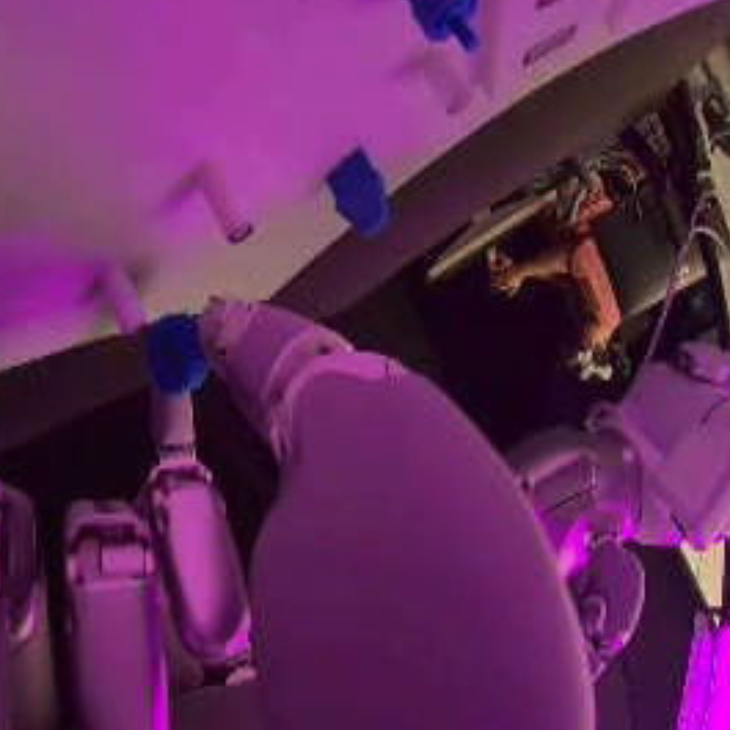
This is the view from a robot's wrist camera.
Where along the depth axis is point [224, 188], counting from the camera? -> roughly 92 millimeters
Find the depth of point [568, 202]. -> roughly 1197 millimeters
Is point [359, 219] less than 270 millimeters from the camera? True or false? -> true
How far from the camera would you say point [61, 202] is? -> roughly 62 millimeters
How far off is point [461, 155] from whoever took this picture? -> roughly 239 millimeters
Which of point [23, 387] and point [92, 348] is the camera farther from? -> point [92, 348]
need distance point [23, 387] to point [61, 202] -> roughly 89 millimeters
